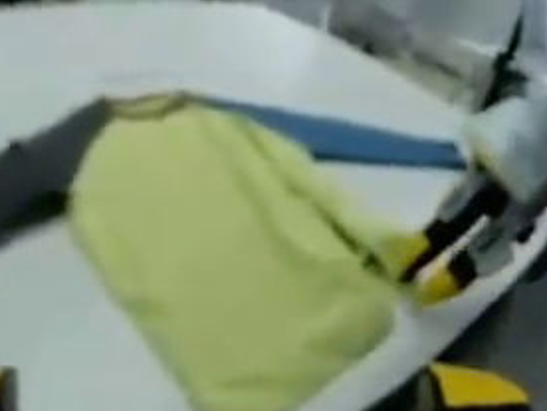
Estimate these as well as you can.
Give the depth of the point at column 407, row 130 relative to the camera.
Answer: Around 69.0 centimetres.
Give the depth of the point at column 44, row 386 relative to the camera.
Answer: Around 21.3 centimetres.
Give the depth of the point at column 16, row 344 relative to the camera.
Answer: Around 22.9 centimetres.
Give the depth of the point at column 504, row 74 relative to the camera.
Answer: Around 95.5 centimetres.
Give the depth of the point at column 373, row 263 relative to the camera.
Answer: Around 37.2 centimetres.
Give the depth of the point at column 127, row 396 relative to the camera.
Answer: Around 22.8 centimetres.
